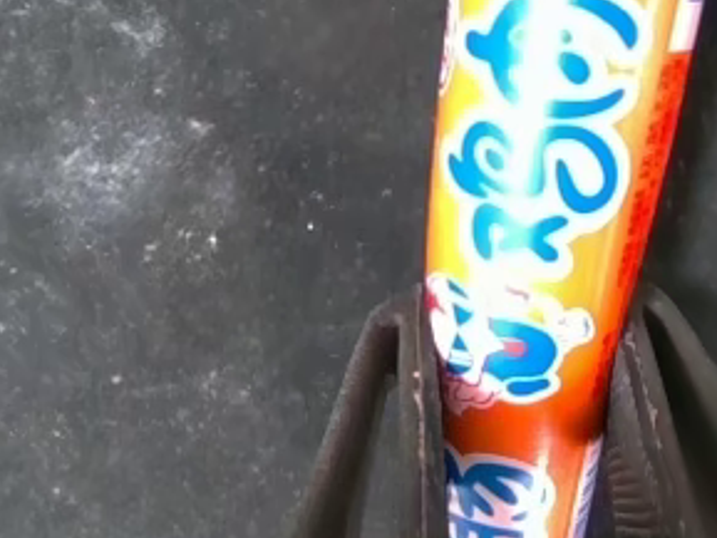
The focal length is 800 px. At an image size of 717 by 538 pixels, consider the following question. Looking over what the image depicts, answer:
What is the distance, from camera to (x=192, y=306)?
130 millimetres

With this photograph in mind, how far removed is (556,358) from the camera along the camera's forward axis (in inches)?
3.63

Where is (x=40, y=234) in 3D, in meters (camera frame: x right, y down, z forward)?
(-0.048, -0.005, 0.130)

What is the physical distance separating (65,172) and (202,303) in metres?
0.027

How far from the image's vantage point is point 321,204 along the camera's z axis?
12.0 cm

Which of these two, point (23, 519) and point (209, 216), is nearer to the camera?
point (209, 216)

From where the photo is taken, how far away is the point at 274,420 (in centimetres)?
13.6

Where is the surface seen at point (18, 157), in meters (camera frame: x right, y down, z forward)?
(-0.049, -0.016, 0.125)

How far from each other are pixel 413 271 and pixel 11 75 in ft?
0.205

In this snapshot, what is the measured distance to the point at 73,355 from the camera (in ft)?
0.452

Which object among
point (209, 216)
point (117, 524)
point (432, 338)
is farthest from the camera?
point (117, 524)

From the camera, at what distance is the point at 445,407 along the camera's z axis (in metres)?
0.101

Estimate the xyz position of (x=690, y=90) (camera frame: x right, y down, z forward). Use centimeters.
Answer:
(4.4, -2.4, 10.4)

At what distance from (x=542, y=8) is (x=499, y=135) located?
0.013 m

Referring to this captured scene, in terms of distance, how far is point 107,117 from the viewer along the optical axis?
120 millimetres

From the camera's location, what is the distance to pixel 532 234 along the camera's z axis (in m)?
0.086

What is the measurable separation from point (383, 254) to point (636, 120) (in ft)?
0.159

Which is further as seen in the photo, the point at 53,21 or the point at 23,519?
the point at 23,519

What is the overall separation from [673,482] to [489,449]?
0.086 ft

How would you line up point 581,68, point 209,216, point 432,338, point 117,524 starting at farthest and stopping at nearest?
point 117,524, point 209,216, point 432,338, point 581,68

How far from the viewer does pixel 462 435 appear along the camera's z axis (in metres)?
0.100

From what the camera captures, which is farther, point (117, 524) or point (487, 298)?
point (117, 524)

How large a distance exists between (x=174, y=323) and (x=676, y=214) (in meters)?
0.079
